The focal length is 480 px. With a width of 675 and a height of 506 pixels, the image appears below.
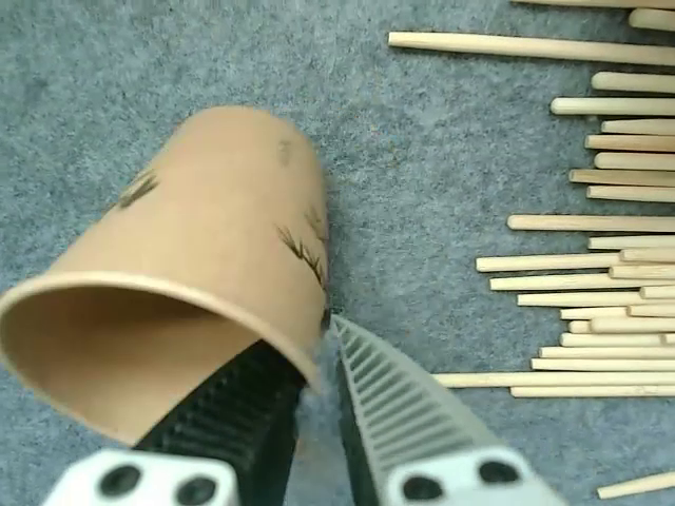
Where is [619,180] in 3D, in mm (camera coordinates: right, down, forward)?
(100, -26, 170)

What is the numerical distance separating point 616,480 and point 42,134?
28.4cm

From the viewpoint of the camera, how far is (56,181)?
19.3 centimetres

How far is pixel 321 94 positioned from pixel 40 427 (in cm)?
21.2

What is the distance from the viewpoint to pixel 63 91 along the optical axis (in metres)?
0.181

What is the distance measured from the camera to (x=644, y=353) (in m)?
0.193

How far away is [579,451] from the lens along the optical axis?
21.1 cm

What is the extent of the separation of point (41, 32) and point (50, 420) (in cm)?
17.7

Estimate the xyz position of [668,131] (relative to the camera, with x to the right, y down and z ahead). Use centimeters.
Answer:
(11.3, -4.2, 16.3)

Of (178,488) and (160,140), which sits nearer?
(178,488)

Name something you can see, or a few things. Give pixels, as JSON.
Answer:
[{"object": "paper cup", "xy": [212, 242]}]

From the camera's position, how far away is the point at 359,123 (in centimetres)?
17.4

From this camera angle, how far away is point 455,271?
0.189 meters

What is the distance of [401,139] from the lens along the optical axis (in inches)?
6.87

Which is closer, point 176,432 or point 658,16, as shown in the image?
point 176,432

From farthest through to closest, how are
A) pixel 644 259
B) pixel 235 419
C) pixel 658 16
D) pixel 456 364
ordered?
1. pixel 456 364
2. pixel 644 259
3. pixel 658 16
4. pixel 235 419

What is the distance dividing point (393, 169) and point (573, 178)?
0.064 meters

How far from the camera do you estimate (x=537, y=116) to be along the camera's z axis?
168 millimetres
